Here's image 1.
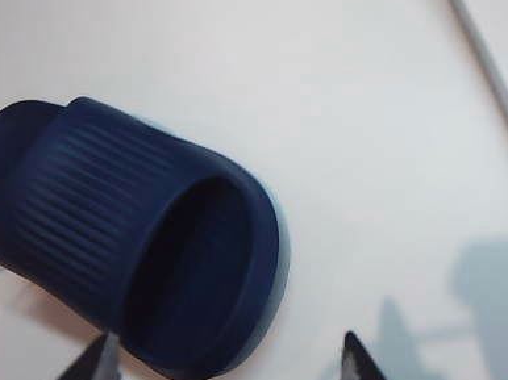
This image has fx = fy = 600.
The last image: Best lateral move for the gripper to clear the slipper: right.
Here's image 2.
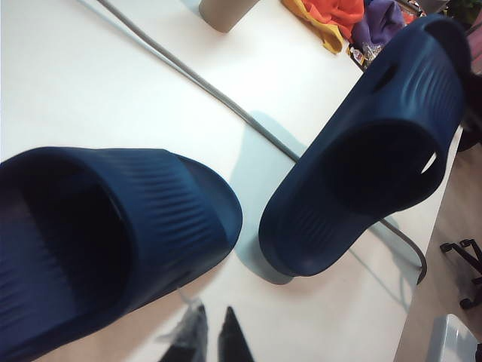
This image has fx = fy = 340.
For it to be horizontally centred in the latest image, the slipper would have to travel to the left.
